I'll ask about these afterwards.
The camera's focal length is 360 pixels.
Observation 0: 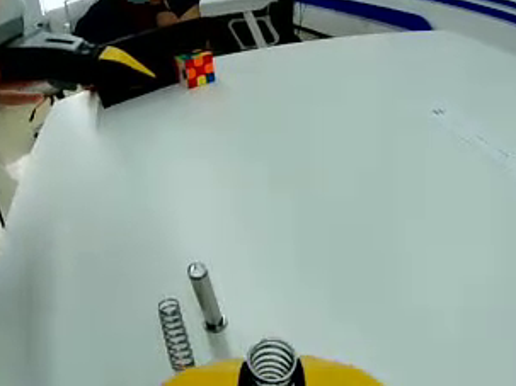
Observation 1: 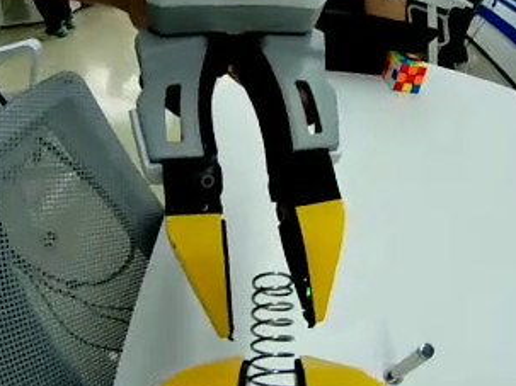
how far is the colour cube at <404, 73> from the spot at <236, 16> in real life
Approx. 510 mm.
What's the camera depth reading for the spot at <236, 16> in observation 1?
Approx. 136 mm.
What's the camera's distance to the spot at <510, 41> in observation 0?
Approx. 1710 mm.
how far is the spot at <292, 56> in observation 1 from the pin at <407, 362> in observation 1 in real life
Approx. 211 mm.
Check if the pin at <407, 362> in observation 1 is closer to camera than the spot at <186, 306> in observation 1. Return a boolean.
True
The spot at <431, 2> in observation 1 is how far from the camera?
Approx. 1721 mm.
